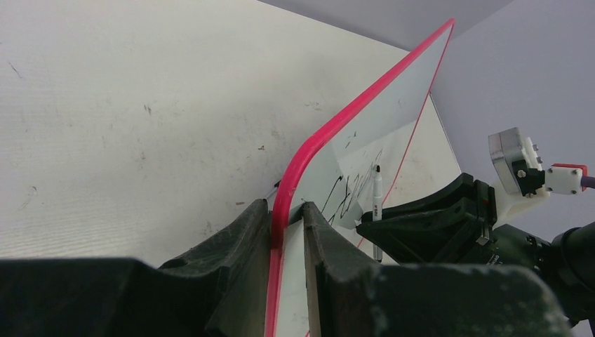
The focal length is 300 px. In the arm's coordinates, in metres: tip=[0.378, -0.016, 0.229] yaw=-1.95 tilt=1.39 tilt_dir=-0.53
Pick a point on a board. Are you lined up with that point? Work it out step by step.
Board: at (313, 184)
Where the gripper would land if lowered straight down: (285, 206)
Offset right in the picture ~ 0.003 m
Offset up in the picture ~ 0.008 m
Picture right, in the arm's axes = (cos(yaw), sin(yaw)) = (cos(-1.95), sin(-1.95)) = (-0.370, -0.929)
Picture up, in the arm's axes = (-sin(yaw), cos(yaw)) = (0.929, -0.370)
Move = offset right * picture right + offset up * picture up = 0.003 * (-0.370, -0.929) + 0.008 * (0.929, -0.370) = (0.006, -0.006) m
Target = tip + move = (0.378, -0.016) + (0.006, -0.006) = (0.384, -0.022) m
Length of the move = sqrt(0.006**2 + (-0.006)**2) = 0.008 m
Lined up (within 0.02 m)? 0.008 < 0.02, so yes
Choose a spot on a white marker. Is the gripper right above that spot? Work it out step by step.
White marker: at (377, 187)
Where the gripper would land if lowered straight down: (285, 206)
Offset right in the picture ~ 0.160 m
Offset up in the picture ~ 0.074 m
Picture right, in the arm's axes = (cos(yaw), sin(yaw)) = (cos(-1.95), sin(-1.95)) = (-0.370, -0.929)
Picture up, in the arm's axes = (-sin(yaw), cos(yaw)) = (0.929, -0.370)
Move = offset right * picture right + offset up * picture up = 0.160 * (-0.370, -0.929) + 0.074 * (0.929, -0.370) = (0.010, -0.176) m
Target = tip + move = (0.378, -0.016) + (0.010, -0.176) = (0.388, -0.192) m
Length of the move = sqrt(0.010**2 + (-0.176)**2) = 0.176 m
Lined up (within 0.02 m)? 0.176 >= 0.02, so no
